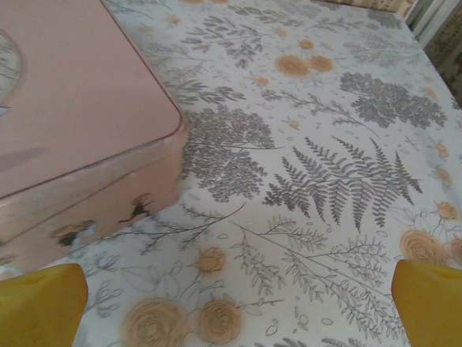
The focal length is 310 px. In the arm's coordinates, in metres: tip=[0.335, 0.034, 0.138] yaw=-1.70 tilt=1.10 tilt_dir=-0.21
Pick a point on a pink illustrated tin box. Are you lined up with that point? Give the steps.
Pink illustrated tin box: at (84, 133)
Where the gripper would land if it went straight down: (207, 339)
Error right in the image ≈ -0.075 m
Error up in the image ≈ 0.081 m
Image right, in the arm's axes = (cos(yaw), sin(yaw)) = (cos(-1.70), sin(-1.70)) = (-0.129, -0.992)
Image up, in the arm's axes = (-sin(yaw), cos(yaw)) = (0.992, -0.129)
Move = error right · image right + error up · image up = -0.075 · (-0.129, -0.992) + 0.081 · (0.992, -0.129) = (0.090, 0.064) m
New position = tip + move = (0.335, 0.034) + (0.090, 0.064) = (0.425, 0.098) m
Length of the move = √(0.090² + 0.064²) = 0.110 m
Lined up (within 0.02 m)? 0.110 ≥ 0.02, so no
